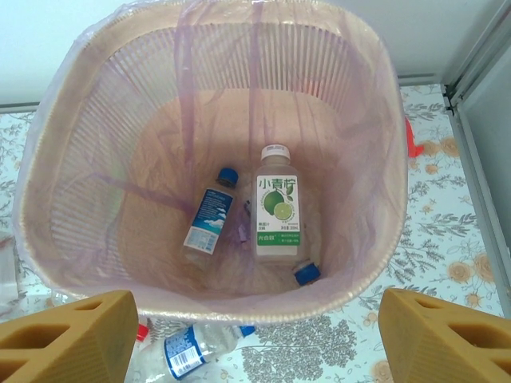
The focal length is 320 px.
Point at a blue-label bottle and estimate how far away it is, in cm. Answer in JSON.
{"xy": [209, 217], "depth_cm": 43.2}
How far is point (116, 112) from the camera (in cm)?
29.0
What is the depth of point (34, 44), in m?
0.540
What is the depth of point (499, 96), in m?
0.504
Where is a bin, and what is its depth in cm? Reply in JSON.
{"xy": [383, 120], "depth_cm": 22.3}
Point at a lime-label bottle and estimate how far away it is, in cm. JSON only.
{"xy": [278, 209], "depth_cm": 39.5}
